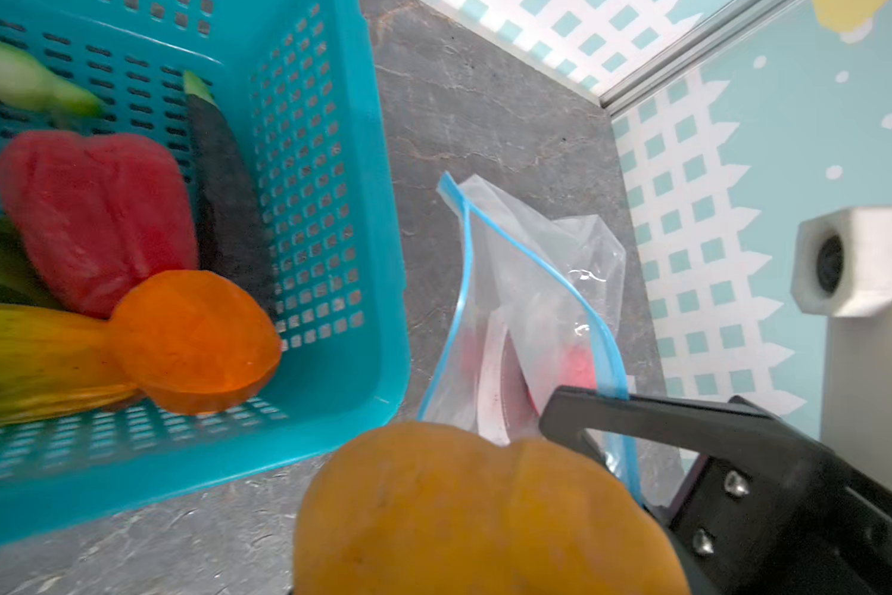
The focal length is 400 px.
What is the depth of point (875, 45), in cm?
45.7
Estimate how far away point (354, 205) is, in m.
0.199
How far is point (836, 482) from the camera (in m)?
0.115
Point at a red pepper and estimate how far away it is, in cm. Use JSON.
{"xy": [96, 199], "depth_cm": 15.9}
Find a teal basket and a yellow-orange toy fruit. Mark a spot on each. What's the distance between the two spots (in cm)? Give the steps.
Teal basket: pixel (271, 35), depth ≈ 23.6 cm
Yellow-orange toy fruit: pixel (417, 547), depth ≈ 5.9 cm
Gap in the image plane ≈ 22.5 cm
Depth gap = 23.6 - 5.9 = 17.7 cm
Straight-line distance = sqrt(gap in the image plane^2 + depth gap^2) = sqrt(22.5^2 + 17.7^2) = 28.6 cm
